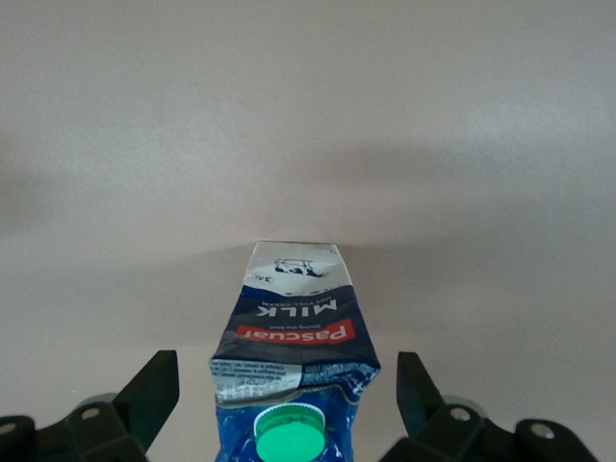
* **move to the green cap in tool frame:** Right: 0.3 cm / down: 2.2 cm / back: 1.2 cm.
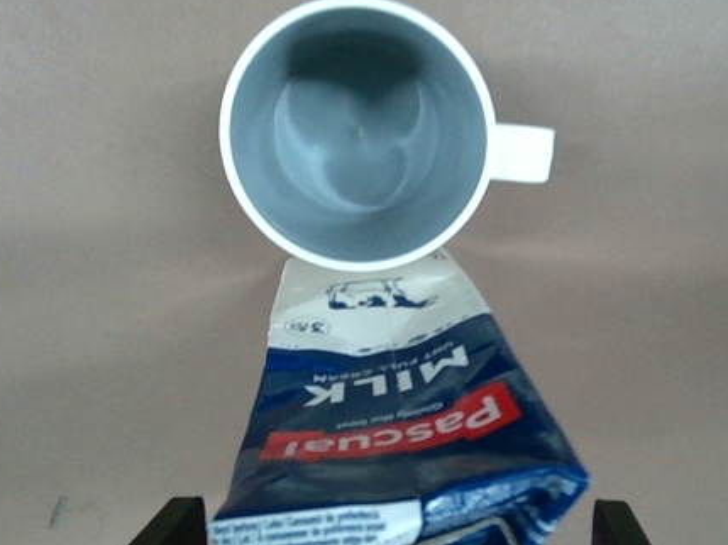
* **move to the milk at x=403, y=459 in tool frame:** Right: 0.3 cm / up: 3.0 cm / back: 2.4 cm.
